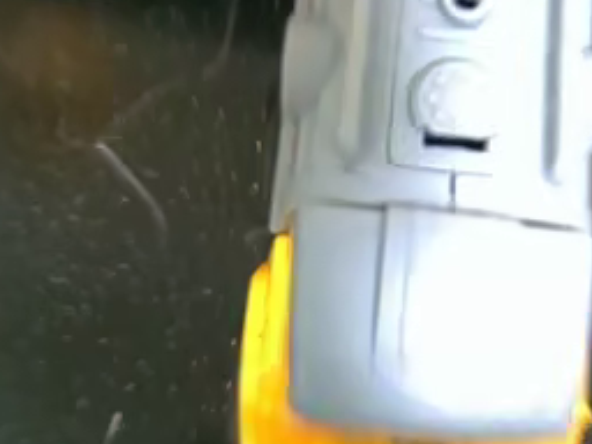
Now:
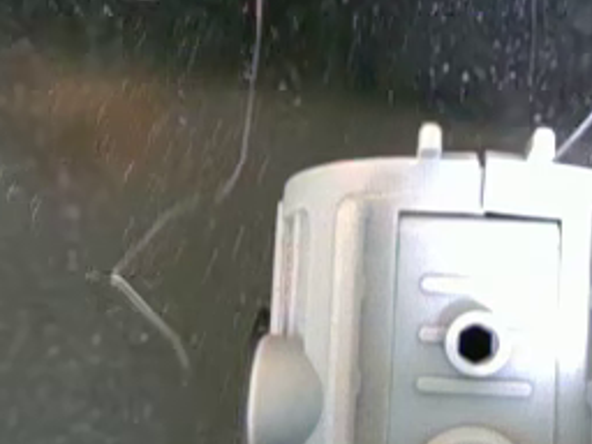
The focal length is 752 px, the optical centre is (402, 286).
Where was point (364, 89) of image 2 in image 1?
out of view
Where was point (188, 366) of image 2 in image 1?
[165, 227]
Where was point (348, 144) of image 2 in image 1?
hidden
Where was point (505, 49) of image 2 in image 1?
out of view
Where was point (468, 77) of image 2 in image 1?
out of view
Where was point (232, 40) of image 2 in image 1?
out of view
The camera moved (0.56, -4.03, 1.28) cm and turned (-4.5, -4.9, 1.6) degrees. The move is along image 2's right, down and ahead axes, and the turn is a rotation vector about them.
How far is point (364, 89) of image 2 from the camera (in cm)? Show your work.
In image 1: out of view, so can't triangulate
Depth by eye ≈ 16.0 cm
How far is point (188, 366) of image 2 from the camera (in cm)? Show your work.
In image 1: (165, 227)
Lens distortion: small
Corrected for the turn = (165, 227) rotated by (4.5, 4.9, -1.6) degrees = (230, 175)
Parallax in y = 175 - 366 = -191 px
Pixels from centre = 175 - 286 = -111 px
Depth = (focal length * move down - pixels from centre * move ahead) / parallax = (752 * (-4.03) - (-111) * 1.28) / (-191) = (-3030.56 - (-142.08)) / (-191) = -2888.48 / (-191) = 15.1 cm
